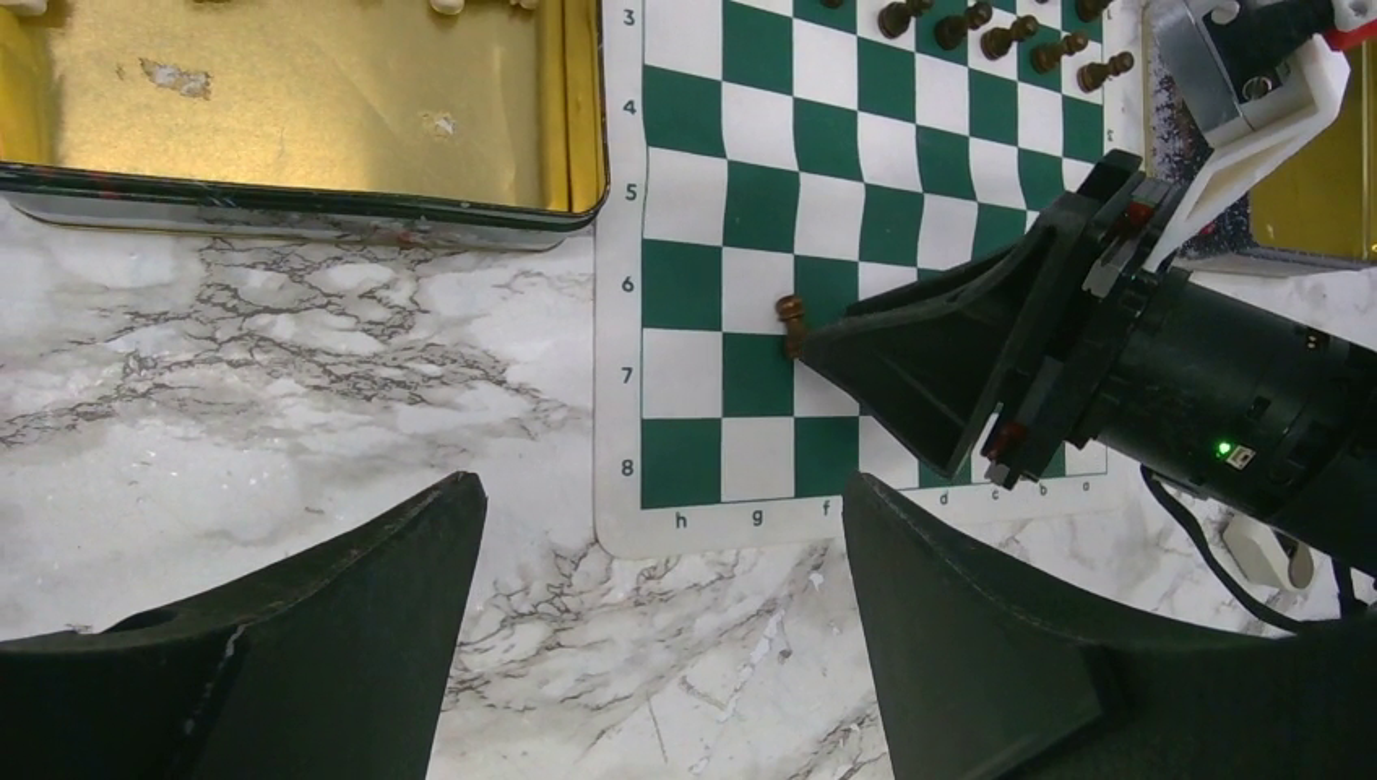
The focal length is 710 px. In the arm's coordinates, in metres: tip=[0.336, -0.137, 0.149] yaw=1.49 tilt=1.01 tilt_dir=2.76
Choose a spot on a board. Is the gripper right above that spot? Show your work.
Board: at (838, 158)
Going straight down, the gripper lands at: (523, 470)
Gap right in the picture ≈ 0.145 m
Gap up in the picture ≈ 0.144 m
Picture right, in the arm's axes = (cos(yaw), sin(yaw)) = (cos(1.49), sin(1.49)) = (0.081, 0.997)
Picture up, in the arm's axes = (-sin(yaw), cos(yaw)) = (-0.997, 0.081)
Move = gap right × picture right + gap up × picture up = 0.145 × (0.081, 0.997) + 0.144 × (-0.997, 0.081) = (-0.132, 0.156) m
Goal = tip + move = (0.336, -0.137) + (-0.132, 0.156) = (0.204, 0.019) m
Length of the move = √((-0.132)² + 0.156²) = 0.204 m
Lined up (within 0.02 m)? 0.204 ≥ 0.02, so no
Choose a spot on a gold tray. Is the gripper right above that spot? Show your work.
Gold tray: at (346, 96)
Going straight down, the gripper lands at: (523, 470)
Gap right in the picture ≈ -0.065 m
Gap up in the picture ≈ 0.129 m
Picture right, in the arm's axes = (cos(yaw), sin(yaw)) = (cos(1.49), sin(1.49)) = (0.081, 0.997)
Picture up, in the arm's axes = (-sin(yaw), cos(yaw)) = (-0.997, 0.081)
Move = gap right × picture right + gap up × picture up = -0.065 × (0.081, 0.997) + 0.129 × (-0.997, 0.081) = (-0.134, -0.054) m
Goal = tip + move = (0.336, -0.137) + (-0.134, -0.054) = (0.202, -0.191) m
Length of the move = √((-0.134)² + (-0.054)²) = 0.144 m
Lined up (within 0.02 m)? 0.144 ≥ 0.02, so no
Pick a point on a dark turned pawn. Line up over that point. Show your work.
Dark turned pawn: at (1049, 52)
Going straight down, the gripper lands at: (523, 470)
Gap right in the picture ≈ 0.281 m
Gap up in the picture ≈ 0.224 m
Picture right, in the arm's axes = (cos(yaw), sin(yaw)) = (cos(1.49), sin(1.49)) = (0.081, 0.997)
Picture up, in the arm's axes = (-sin(yaw), cos(yaw)) = (-0.997, 0.081)
Move = gap right × picture right + gap up × picture up = 0.281 × (0.081, 0.997) + 0.224 × (-0.997, 0.081) = (-0.201, 0.298) m
Goal = tip + move = (0.336, -0.137) + (-0.201, 0.298) = (0.135, 0.161) m
Length of the move = √((-0.201)² + 0.298²) = 0.359 m
Lined up before moving (within 0.02 m)? 0.359 ≥ 0.02, so no
